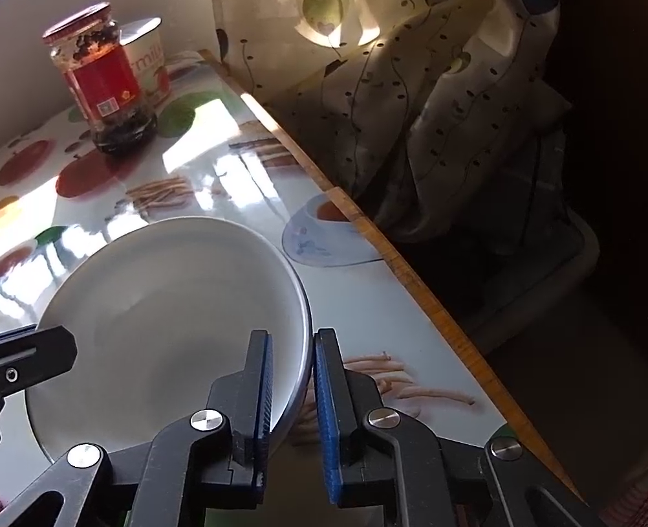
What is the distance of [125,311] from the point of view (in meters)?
0.152

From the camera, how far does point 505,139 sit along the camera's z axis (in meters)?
0.402

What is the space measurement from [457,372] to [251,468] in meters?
0.117

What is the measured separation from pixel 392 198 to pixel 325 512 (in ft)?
1.196

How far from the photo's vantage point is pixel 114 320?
15.0 centimetres

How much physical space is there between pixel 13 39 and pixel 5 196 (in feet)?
0.837

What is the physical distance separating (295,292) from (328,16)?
13.22 inches

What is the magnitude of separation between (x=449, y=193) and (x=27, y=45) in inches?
23.29

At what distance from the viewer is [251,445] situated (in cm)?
7.3

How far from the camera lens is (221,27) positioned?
416mm

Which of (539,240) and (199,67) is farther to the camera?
(539,240)

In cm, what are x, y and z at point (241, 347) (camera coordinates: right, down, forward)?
(-3.1, 3.3, 14.9)

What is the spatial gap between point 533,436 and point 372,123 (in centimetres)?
35.2

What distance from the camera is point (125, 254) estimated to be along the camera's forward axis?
15.2 centimetres

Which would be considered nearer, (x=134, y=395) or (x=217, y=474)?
(x=217, y=474)

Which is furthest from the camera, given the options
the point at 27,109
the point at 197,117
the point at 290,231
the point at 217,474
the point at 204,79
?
the point at 27,109

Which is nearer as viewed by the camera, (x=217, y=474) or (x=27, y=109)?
(x=217, y=474)

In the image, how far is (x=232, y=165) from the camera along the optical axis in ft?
0.897

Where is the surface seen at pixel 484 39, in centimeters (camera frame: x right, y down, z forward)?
(17.3, -22.7, 34.2)

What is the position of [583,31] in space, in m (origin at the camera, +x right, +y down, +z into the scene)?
(0.483, -0.402, 0.515)

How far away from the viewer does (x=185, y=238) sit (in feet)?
0.502

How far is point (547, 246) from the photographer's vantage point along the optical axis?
57.2cm

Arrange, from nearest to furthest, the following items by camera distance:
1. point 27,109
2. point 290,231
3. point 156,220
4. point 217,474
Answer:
point 217,474 → point 290,231 → point 156,220 → point 27,109
